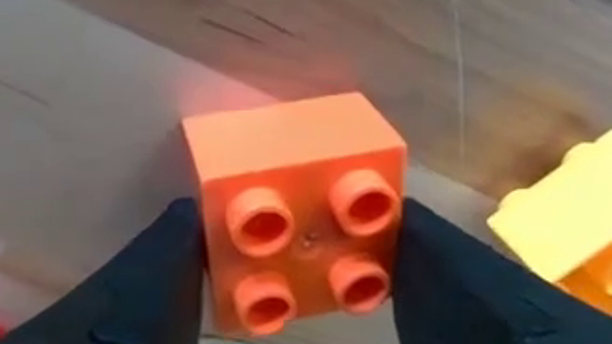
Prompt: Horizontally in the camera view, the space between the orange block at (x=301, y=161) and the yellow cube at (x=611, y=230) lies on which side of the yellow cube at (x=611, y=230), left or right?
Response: Left

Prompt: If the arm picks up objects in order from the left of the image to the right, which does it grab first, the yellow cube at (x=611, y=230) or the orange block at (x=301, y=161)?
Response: The orange block

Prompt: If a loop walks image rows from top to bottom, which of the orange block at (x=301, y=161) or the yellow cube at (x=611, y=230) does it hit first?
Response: The orange block

